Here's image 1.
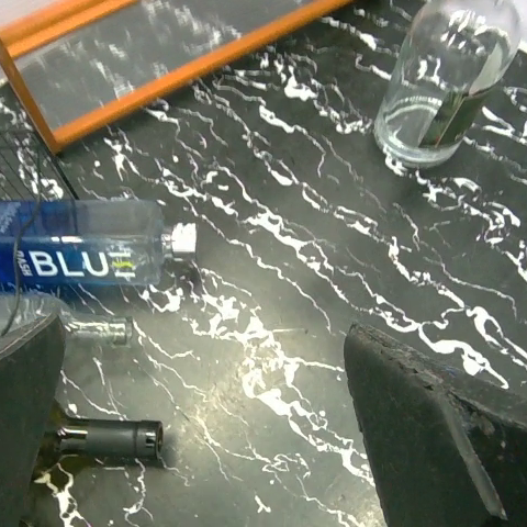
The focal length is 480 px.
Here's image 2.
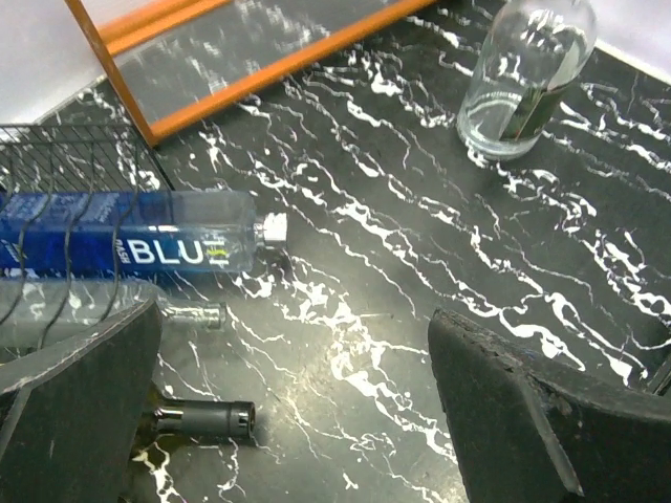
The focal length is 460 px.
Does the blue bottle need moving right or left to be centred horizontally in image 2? Right.
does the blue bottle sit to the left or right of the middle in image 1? Left.
